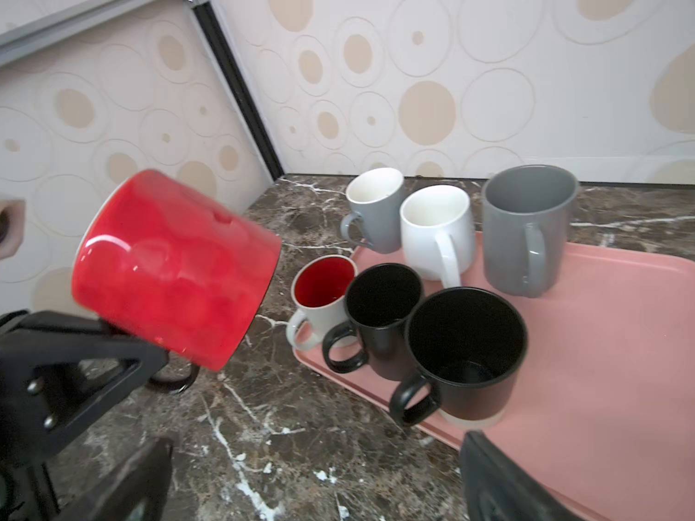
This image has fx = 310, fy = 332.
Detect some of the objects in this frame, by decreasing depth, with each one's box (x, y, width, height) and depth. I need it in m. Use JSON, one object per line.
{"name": "gray mug", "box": [340, 167, 66, 87], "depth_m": 0.473}
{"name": "white mug", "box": [286, 255, 72, 95], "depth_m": 0.415}
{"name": "black mug", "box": [322, 263, 102, 118], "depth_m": 0.362}
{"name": "white mug", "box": [400, 185, 76, 103], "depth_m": 0.360}
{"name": "gray mug", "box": [482, 165, 97, 133], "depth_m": 0.345}
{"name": "black mug", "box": [389, 287, 138, 141], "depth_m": 0.308}

